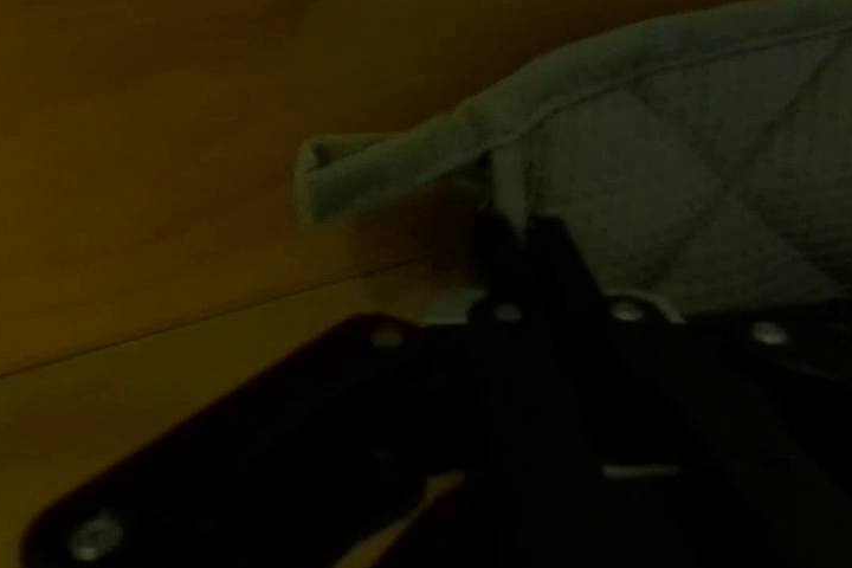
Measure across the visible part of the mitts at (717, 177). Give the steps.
True size ≈ 6.6 cm
Edges: (701, 11), (730, 308)
Size in the image = √((730 − 701)² + (308 − 11)²) = 298 px
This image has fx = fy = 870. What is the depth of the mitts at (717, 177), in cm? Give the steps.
Depth = focal length × true size / size in the image = 870 × 6.6 / 298 = 19.3 cm
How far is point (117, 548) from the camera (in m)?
0.083
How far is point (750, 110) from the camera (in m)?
0.185
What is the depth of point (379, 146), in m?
0.169
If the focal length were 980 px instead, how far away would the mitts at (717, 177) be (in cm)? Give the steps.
Depth = focal length × true size / size in the image = 980 × 6.6 / 298 = 21.7 cm
